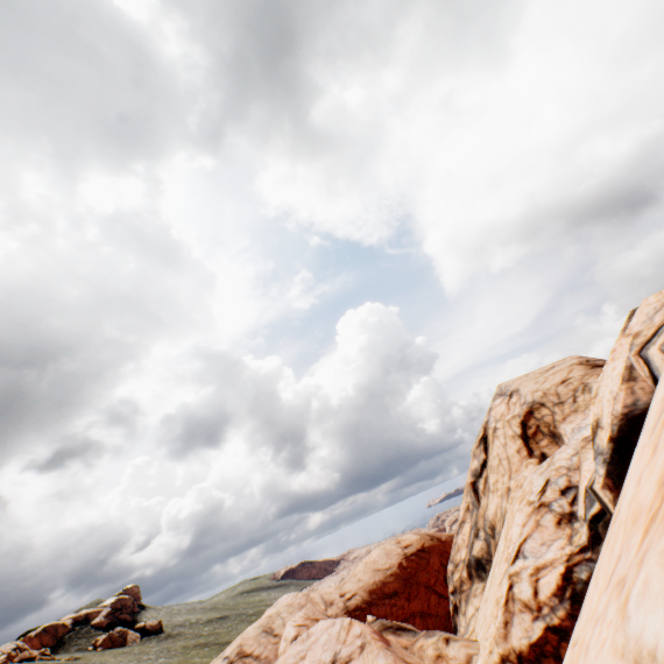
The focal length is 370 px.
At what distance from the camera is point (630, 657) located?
1.27 m

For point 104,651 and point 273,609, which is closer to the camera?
point 273,609

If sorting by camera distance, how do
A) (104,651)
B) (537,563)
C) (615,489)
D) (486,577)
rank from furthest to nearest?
(104,651), (486,577), (537,563), (615,489)

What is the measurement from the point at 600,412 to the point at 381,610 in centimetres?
2038

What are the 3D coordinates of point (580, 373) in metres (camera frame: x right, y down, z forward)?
(10.80, 1.87, 15.60)

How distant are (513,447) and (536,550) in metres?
6.18

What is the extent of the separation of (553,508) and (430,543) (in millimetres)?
16613

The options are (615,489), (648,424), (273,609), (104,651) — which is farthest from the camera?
(104,651)

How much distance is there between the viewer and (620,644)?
4.49 feet

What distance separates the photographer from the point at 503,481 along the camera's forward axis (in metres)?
16.2

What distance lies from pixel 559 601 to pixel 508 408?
384 inches

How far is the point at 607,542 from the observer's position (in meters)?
3.34

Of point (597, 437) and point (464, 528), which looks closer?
point (597, 437)

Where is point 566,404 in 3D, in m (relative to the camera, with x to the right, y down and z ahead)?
(9.59, 3.04, 14.65)

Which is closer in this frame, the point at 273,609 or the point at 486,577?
the point at 486,577

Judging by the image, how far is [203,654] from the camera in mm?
67205

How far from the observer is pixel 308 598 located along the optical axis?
2501 cm

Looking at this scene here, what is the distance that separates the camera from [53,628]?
78.6 metres

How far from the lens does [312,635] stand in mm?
14292

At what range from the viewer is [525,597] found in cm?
953

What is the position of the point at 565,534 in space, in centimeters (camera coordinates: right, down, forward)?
(684, 595, 1035)

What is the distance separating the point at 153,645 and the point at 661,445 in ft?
340

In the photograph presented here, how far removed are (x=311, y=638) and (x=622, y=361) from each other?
1485cm
